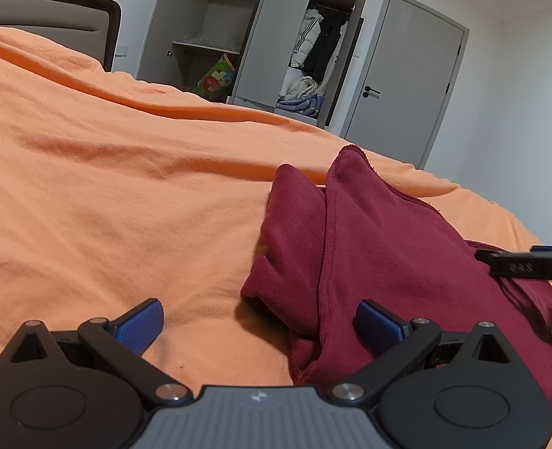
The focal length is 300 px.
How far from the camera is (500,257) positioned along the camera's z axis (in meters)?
0.24

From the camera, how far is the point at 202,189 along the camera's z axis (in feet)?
0.81

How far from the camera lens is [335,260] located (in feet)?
0.64

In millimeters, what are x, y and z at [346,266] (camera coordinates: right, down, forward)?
(46, 27, 193)

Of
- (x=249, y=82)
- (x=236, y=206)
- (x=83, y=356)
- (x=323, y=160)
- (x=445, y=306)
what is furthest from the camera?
(x=249, y=82)

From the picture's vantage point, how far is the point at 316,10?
8.195ft

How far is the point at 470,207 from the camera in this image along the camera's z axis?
653mm

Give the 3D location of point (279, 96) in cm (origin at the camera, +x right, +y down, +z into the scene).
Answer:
(3.9, -121.0, 269.9)

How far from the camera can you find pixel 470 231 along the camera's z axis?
0.49m

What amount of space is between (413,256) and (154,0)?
2.96m

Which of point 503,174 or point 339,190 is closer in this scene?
point 339,190

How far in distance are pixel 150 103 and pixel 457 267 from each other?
0.47m

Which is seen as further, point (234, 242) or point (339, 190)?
point (339, 190)

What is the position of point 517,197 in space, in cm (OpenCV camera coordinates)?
(182.7, -21.8, 174.6)

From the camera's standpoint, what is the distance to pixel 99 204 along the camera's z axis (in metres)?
0.18

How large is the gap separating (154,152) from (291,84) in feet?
9.05

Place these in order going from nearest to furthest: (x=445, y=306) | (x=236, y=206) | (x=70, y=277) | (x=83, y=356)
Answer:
(x=83, y=356) → (x=70, y=277) → (x=445, y=306) → (x=236, y=206)

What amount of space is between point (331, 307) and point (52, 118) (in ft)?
0.99

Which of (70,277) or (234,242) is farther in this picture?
(234,242)

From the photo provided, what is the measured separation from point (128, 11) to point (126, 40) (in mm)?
266

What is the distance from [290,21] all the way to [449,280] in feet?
9.60

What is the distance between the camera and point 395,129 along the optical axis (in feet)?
8.92

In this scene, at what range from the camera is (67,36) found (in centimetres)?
115.4
